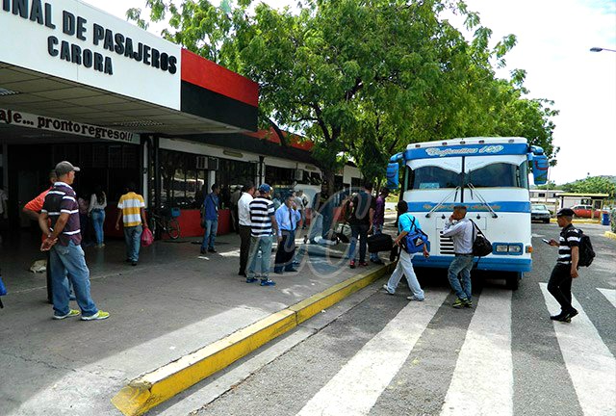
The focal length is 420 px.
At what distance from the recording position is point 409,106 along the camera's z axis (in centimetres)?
1054

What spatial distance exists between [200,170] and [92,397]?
1201cm

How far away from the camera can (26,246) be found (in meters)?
10.7

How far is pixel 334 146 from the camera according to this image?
12.1m

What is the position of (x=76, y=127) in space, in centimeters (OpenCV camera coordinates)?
(-557, -193, 1010)

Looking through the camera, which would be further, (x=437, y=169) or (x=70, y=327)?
(x=437, y=169)

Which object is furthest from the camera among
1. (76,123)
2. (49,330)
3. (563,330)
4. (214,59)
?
(214,59)

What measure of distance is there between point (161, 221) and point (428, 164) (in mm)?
8214

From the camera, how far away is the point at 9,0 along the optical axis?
204 inches

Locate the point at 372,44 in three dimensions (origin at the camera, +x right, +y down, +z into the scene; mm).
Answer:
(1628, -4148, 10672)

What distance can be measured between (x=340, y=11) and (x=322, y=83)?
207cm

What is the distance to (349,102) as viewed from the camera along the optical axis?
11102mm

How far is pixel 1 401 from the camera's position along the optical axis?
3.24m

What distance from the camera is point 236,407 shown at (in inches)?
139

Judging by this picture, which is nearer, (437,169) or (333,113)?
(437,169)

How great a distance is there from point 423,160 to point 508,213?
1954mm

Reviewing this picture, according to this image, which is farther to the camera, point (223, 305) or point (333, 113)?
point (333, 113)

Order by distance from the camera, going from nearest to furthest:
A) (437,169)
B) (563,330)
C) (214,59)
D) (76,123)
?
(563,330), (437,169), (76,123), (214,59)

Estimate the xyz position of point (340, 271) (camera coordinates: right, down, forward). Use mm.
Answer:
(691, 1352, 9000)

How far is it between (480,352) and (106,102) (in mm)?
7289

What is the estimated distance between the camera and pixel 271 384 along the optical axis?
13.1 ft

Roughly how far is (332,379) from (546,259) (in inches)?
451

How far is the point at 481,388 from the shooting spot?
392cm
